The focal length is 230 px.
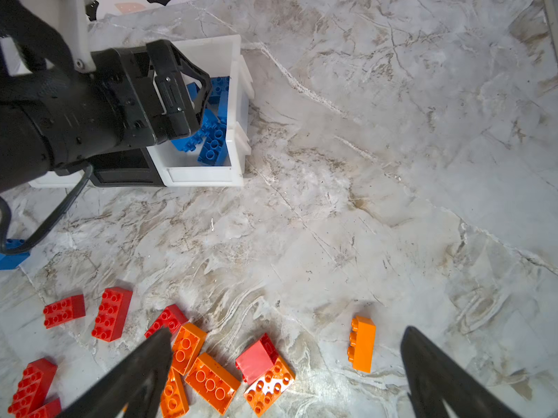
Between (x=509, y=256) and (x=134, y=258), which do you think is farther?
(x=134, y=258)

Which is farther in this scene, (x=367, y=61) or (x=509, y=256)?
(x=367, y=61)

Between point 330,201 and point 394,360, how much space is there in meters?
0.200

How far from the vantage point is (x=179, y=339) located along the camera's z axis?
1.050ft

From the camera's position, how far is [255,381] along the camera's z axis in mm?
301

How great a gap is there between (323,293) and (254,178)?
182 millimetres

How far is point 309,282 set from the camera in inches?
12.48

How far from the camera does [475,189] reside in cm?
29.4

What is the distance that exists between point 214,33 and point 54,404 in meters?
0.603

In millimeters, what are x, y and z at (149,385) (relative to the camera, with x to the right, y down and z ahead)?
(-44, 57, 82)

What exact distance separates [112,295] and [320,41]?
1.586ft

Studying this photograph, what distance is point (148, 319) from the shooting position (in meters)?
0.355

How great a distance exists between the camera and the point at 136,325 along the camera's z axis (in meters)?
0.357

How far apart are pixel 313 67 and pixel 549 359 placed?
1.500 ft

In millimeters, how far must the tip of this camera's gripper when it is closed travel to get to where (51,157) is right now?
180

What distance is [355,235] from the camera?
0.314 m

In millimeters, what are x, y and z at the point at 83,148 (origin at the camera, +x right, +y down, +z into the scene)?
(-139, -40, 171)

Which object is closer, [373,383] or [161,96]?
[161,96]

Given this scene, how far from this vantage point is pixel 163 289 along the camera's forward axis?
35.7 cm

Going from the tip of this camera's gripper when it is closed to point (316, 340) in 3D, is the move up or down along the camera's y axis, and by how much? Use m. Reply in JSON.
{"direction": "down", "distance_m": 0.110}

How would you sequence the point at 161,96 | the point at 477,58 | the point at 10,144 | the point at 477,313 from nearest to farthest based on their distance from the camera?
1. the point at 10,144
2. the point at 161,96
3. the point at 477,313
4. the point at 477,58

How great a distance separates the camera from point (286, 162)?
1.151ft

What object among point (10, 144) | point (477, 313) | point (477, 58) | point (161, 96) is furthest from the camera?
point (477, 58)

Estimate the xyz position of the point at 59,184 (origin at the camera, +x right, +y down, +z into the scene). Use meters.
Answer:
(-0.349, -0.036, 0.386)

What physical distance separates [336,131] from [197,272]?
0.283 m

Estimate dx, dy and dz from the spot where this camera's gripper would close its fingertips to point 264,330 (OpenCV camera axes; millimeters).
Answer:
(-22, 104, 224)

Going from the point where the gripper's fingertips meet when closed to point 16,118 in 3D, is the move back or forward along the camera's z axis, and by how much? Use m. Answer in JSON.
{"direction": "forward", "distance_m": 0.041}
